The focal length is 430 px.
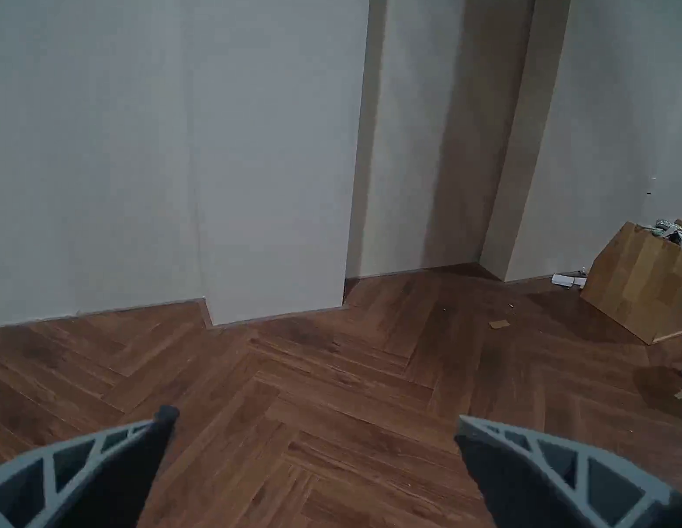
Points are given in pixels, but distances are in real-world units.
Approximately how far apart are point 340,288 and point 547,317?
0.837 m

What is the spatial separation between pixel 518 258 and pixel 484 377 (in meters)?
0.784

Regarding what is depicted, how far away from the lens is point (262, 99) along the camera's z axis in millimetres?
1199

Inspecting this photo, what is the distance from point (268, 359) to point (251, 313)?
0.241 m

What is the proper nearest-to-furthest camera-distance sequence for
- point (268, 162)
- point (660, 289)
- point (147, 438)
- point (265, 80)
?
1. point (147, 438)
2. point (265, 80)
3. point (268, 162)
4. point (660, 289)

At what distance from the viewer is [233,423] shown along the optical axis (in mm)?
1059

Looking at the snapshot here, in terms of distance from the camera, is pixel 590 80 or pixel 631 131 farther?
pixel 631 131

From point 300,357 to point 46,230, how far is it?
0.922 metres

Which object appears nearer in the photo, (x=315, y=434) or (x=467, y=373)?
(x=315, y=434)

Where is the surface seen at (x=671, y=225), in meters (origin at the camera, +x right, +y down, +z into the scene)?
(1.320, -0.171, 1.585)

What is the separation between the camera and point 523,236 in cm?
184.3

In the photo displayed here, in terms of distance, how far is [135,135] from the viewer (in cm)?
127.1

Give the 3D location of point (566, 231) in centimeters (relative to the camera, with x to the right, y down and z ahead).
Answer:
(104.1, -15.8, 194.0)

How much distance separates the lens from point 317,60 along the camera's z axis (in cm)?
121.2

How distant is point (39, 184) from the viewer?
1.215 metres

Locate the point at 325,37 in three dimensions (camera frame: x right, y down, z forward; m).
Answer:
(-0.042, -0.637, 1.188)

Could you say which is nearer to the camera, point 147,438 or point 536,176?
point 147,438

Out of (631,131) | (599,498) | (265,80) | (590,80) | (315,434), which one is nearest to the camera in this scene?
(599,498)

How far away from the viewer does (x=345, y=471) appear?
0.957 m

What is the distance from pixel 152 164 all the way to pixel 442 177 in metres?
1.117

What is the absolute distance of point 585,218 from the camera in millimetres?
1955

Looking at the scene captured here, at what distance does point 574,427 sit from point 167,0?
167.3 centimetres

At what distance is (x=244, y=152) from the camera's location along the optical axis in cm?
124.2
